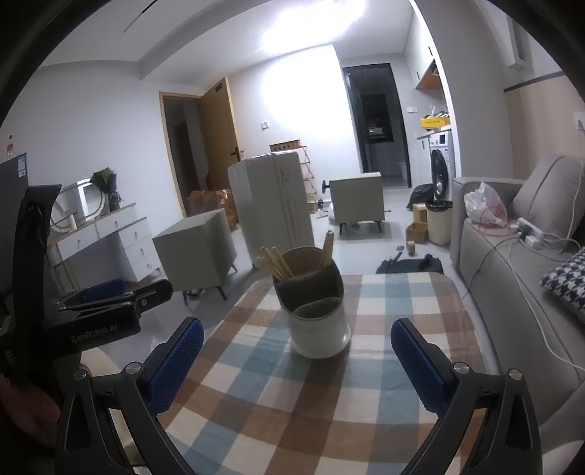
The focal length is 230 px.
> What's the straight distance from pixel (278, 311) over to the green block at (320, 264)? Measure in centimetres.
Green block not found
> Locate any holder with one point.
(316, 322)
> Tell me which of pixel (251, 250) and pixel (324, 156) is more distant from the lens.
Pixel (324, 156)
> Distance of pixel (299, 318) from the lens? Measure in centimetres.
33.4 cm
